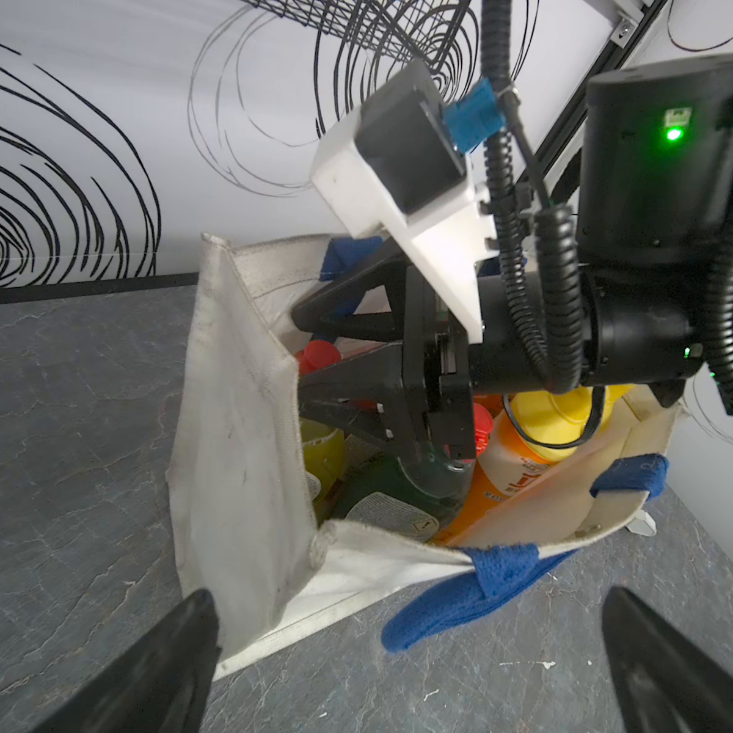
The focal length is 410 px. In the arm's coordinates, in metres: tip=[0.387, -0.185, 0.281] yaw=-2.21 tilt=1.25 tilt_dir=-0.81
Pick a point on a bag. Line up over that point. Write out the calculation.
Bag: at (248, 492)
Going straight down, the gripper lands at: (229, 716)
Offset right in the picture ≈ -0.035 m, after correcting for the viewing angle (in raw pixels, the point is right of the landing spot)
Offset up in the picture ≈ 0.067 m
Picture right, in the arm's axes = (cos(yaw), sin(yaw)) = (cos(-2.21), sin(-2.21)) = (-0.597, -0.803)
Picture up, in the arm's axes = (-sin(yaw), cos(yaw)) = (0.803, -0.597)
Move = offset right × picture right + offset up × picture up = -0.035 × (-0.597, -0.803) + 0.067 × (0.803, -0.597) = (0.075, -0.012) m
Goal = tip + move = (0.387, -0.185) + (0.075, -0.012) = (0.462, -0.197) m
Distance to move = √(0.075² + (-0.012)²) = 0.076 m
Lined up already (within 0.02 m)? 0.076 ≥ 0.02, so no
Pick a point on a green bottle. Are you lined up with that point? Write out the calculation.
Green bottle: at (407, 497)
Going straight down, the gripper lands at: (229, 716)
Offset right in the picture ≈ 0.068 m
Offset up in the picture ≈ 0.103 m
Picture right, in the arm's axes = (cos(yaw), sin(yaw)) = (cos(-2.21), sin(-2.21)) = (-0.597, -0.803)
Picture up, in the arm's axes = (-sin(yaw), cos(yaw)) = (0.803, -0.597)
Move = offset right × picture right + offset up × picture up = 0.068 × (-0.597, -0.803) + 0.103 × (0.803, -0.597) = (0.042, -0.116) m
Goal = tip + move = (0.387, -0.185) + (0.042, -0.116) = (0.429, -0.301) m
Distance to move = √(0.042² + (-0.116)²) = 0.123 m
Lined up (within 0.02 m)? 0.123 ≥ 0.02, so no
